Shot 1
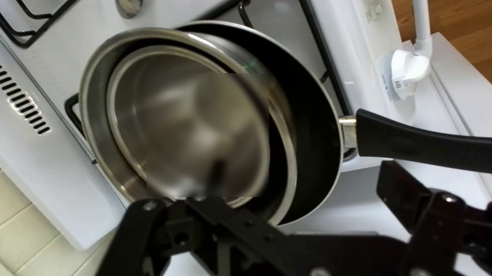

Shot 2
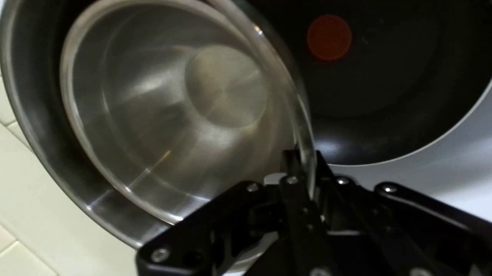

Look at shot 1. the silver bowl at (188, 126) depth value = 32.9cm
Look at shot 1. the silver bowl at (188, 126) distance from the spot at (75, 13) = 24.4cm
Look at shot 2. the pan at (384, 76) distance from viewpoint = 27.5cm
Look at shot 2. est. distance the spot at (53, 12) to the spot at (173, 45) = 7.4cm
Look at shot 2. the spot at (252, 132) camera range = 23.8cm
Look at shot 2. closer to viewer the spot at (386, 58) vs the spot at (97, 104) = the spot at (97, 104)
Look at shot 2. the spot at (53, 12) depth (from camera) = 17.7cm
